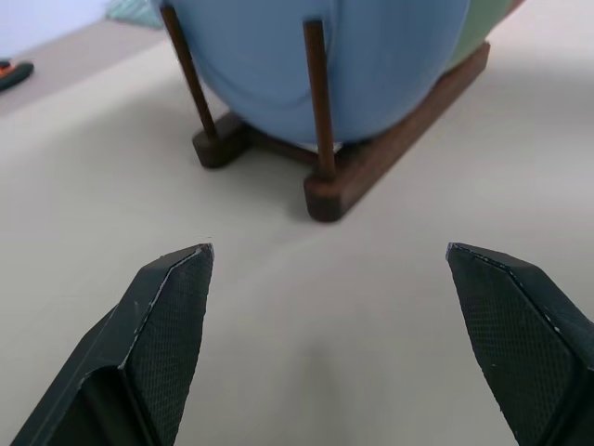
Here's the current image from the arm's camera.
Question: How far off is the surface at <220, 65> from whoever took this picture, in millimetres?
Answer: 199 mm from the camera.

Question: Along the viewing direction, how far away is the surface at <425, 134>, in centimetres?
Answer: The camera is 24.3 cm from the surface at <425, 134>.

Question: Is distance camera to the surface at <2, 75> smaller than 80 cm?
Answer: yep

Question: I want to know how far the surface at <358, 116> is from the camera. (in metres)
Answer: 0.173 m.

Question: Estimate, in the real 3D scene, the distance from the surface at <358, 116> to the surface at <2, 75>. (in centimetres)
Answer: roughly 43.8 cm

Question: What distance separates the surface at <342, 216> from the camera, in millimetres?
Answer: About 199 mm.

